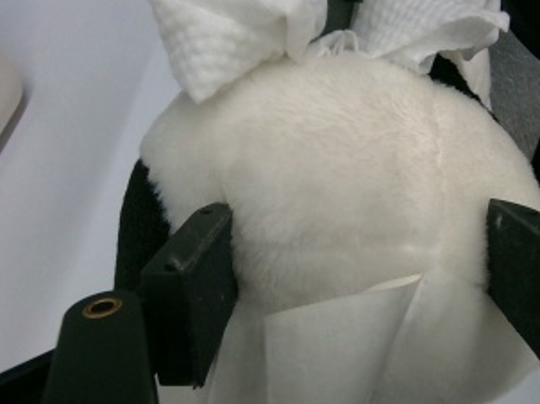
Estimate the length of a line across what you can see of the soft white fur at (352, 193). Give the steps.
Physical size ≈ 11.3 cm
Edge pixels: (243, 76), (521, 375)
Size in the image = √((521 − 243)² + (375 − 76)²) = 408 px
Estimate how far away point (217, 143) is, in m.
0.10
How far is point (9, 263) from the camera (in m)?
0.23
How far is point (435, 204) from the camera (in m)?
0.09
